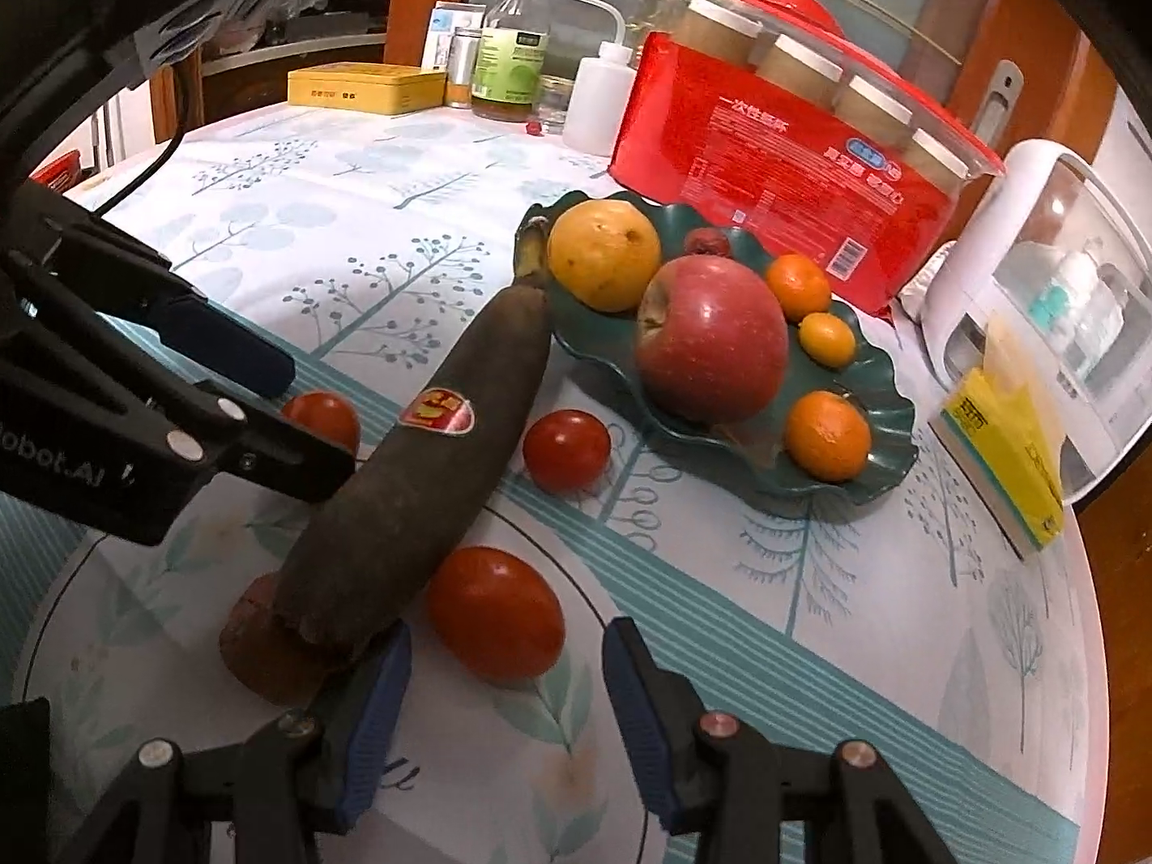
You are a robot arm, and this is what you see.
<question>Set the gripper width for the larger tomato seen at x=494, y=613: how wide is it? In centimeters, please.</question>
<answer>3.6 cm.</answer>
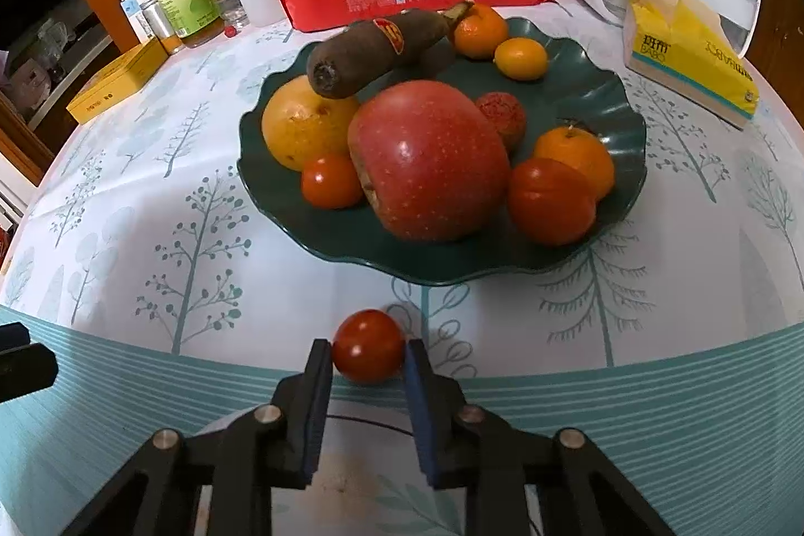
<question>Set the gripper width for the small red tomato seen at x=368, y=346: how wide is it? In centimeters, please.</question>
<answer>2.5 cm.</answer>
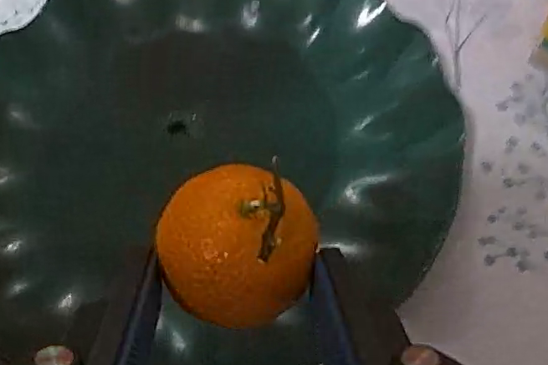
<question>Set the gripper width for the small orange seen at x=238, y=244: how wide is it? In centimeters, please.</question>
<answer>3.8 cm.</answer>
